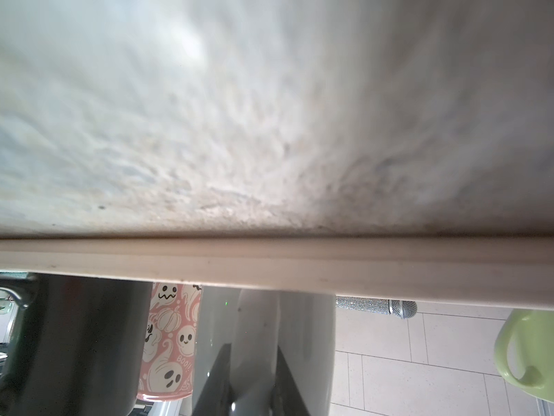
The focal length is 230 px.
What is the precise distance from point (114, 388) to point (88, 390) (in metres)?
0.016

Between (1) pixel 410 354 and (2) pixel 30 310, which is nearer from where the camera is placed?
(2) pixel 30 310

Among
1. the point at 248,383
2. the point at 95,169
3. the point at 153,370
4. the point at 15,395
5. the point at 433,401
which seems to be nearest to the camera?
the point at 95,169

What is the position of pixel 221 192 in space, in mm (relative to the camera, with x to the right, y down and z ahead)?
(-12, -3, 49)

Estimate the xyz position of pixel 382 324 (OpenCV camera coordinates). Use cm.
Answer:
(29.8, 31.8, 69.7)

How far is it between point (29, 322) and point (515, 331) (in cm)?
46.9

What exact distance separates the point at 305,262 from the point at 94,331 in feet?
0.469

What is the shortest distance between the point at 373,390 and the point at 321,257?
792 mm

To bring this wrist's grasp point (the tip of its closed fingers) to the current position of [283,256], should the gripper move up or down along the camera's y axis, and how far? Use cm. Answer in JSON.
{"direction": "up", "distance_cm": 4.3}

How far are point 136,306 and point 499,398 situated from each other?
85.2 centimetres

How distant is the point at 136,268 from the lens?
0.076m

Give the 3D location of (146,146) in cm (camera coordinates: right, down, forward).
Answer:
(-2.1, -0.9, 3.6)

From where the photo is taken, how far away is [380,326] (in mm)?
697

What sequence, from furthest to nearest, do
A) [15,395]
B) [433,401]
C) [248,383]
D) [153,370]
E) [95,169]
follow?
[433,401], [153,370], [15,395], [248,383], [95,169]

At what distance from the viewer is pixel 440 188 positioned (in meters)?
0.044

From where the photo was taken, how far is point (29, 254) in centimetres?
9.0

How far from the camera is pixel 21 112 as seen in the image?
1.16 inches

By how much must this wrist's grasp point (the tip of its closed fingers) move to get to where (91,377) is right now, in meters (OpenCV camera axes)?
(-0.096, 0.037, 0.028)

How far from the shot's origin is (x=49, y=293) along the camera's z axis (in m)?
0.117

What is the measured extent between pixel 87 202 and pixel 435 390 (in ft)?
2.810

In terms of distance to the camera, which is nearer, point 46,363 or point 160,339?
point 46,363

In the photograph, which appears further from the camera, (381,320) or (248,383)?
(381,320)

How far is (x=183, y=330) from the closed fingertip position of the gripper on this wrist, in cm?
16.9

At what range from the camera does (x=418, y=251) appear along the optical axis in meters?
0.062

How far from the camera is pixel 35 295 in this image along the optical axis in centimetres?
11.5

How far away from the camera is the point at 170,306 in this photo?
22.3 centimetres

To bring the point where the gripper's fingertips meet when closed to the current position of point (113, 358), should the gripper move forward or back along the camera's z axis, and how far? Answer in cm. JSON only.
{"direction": "forward", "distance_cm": 4.1}
